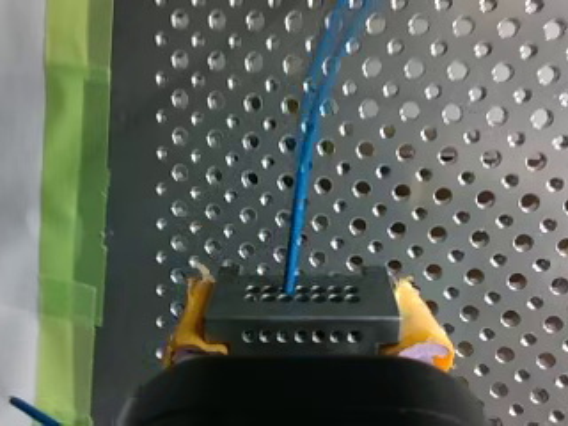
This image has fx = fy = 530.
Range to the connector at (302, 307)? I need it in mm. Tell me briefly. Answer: I'd say 113 millimetres.
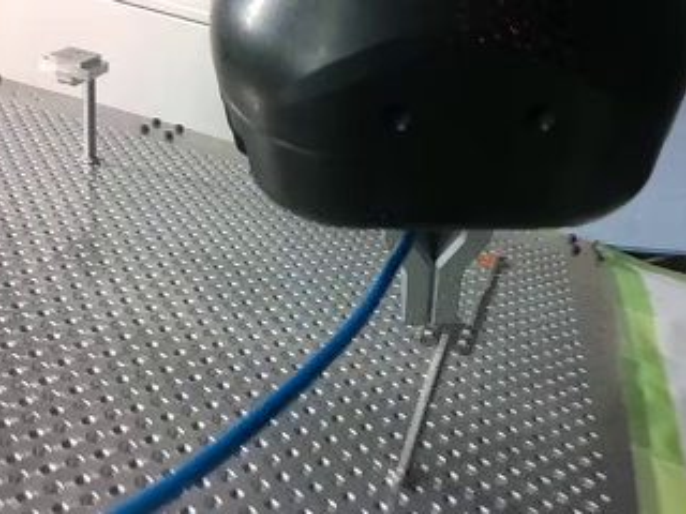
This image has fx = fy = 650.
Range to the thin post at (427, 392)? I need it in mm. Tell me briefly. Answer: I'd say 366 millimetres.
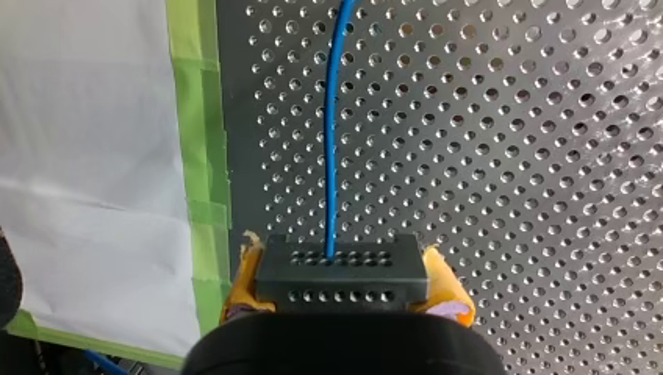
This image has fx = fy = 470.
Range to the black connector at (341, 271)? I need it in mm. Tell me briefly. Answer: I'd say 113 millimetres.
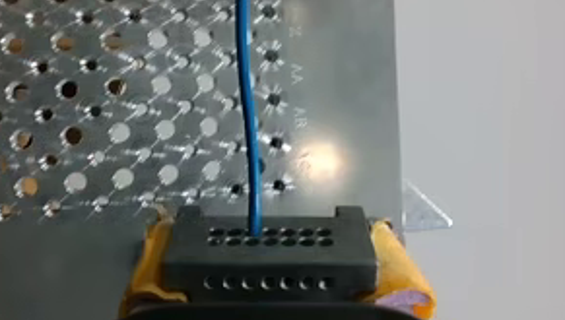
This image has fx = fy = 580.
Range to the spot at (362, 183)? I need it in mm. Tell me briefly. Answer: I'd say 282 millimetres.
